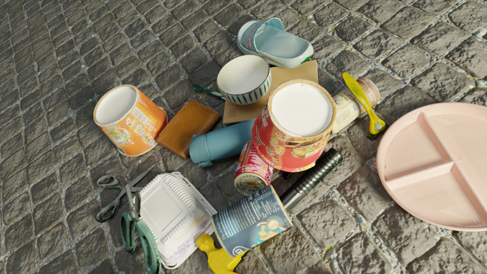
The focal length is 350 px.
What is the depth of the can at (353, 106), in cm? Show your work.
Edge pixels: (331, 129), (379, 94)
Real size across the line of sight ~ 11.3 cm
Size in pixels = sqrt((379 - 331)**2 + (129 - 94)**2) = 59 px
Depth = focal length * real size / size in pixels = 350 * 11.3 / 59 = 67.0 cm
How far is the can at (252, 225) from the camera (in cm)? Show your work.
Edge pixels: (217, 238), (283, 204)
Real size across the line of sight ~ 11.8 cm
Size in pixels = sqrt((283 - 217)**2 + (238 - 204)**2) = 74 px
Depth = focal length * real size / size in pixels = 350 * 11.8 / 74 = 55.8 cm
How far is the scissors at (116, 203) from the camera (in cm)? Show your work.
Edge pixels: (96, 220), (156, 163)
Real size across the line of sight ~ 18.4 cm
Size in pixels = sqrt((156 - 96)**2 + (220 - 163)**2) = 83 px
Depth = focal length * real size / size in pixels = 350 * 18.4 / 83 = 77.6 cm
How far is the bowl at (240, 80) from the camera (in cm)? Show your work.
Edge pixels: (216, 80), (271, 80)
Real size across the line of sight ~ 11.8 cm
Size in pixels = 271 - 216 = 55 px
Depth = focal length * real size / size in pixels = 350 * 11.8 / 55 = 75.1 cm
